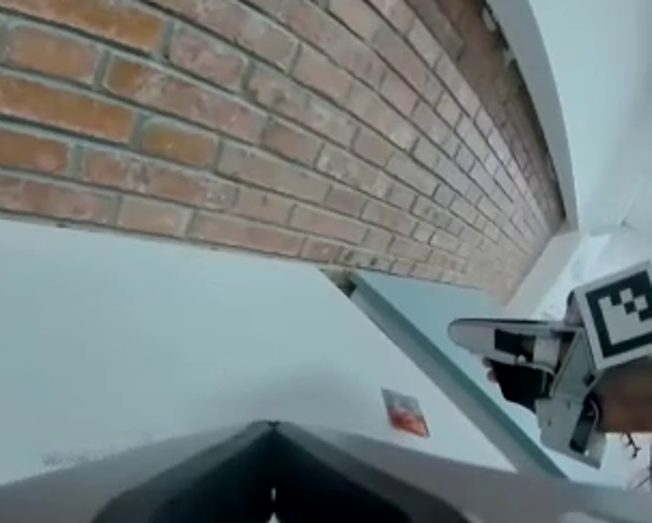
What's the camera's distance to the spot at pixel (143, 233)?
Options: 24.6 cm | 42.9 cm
42.9 cm

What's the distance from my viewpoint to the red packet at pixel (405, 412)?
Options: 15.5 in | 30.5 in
15.5 in

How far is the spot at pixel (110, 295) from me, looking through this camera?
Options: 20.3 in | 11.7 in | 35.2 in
11.7 in

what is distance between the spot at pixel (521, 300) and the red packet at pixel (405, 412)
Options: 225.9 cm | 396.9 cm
225.9 cm

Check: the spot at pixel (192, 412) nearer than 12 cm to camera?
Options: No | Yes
No

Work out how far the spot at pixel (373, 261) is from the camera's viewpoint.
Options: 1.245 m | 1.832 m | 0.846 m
0.846 m

